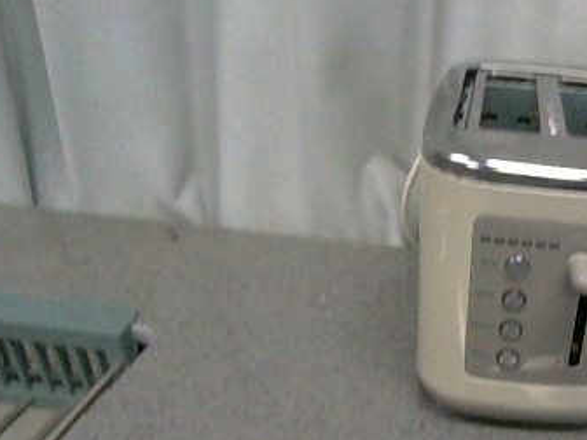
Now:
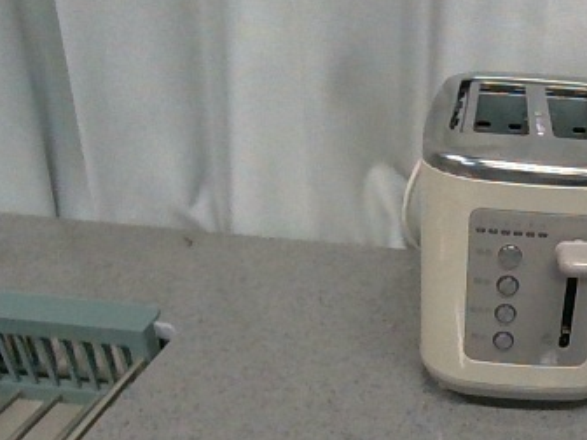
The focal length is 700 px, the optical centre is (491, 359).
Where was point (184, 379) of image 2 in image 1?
[161, 390]
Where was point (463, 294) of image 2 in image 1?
[465, 307]
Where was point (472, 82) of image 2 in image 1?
[478, 73]
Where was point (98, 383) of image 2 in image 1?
[72, 387]
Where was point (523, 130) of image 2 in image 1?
[533, 126]
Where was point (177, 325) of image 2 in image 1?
[156, 329]
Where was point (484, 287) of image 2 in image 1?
[488, 300]
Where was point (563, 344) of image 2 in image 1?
[573, 364]
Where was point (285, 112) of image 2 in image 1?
[277, 100]
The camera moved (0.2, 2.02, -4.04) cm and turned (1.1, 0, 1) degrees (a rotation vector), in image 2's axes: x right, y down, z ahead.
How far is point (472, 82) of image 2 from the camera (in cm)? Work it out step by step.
Match in image 1: (478, 73)
Lens distortion: small
Corrected for the turn = (478, 73) rotated by (-1.1, 0, -1) degrees = (473, 89)
Parallax in y = 89 − 82 = 7 px, too small to triangulate
Depth ≈ 55.7 cm
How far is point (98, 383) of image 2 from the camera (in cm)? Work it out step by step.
Match in image 1: (72, 387)
Lens distortion: small
Corrected for the turn = (72, 387) rotated by (-1.1, 0, -1) degrees = (72, 408)
Parallax in x = 72 − 98 = -26 px
Pixels from centre = 72 − 491 = -419 px
Depth = (focal length × move right − pixels from centre × move ahead) ÷ parallax = (700 × 0.2 − (-419) × (-4.04)) ÷ (-26) = (140 − 1692.76) ÷ (-26) = -1552.76 ÷ (-26) = 59.7 cm
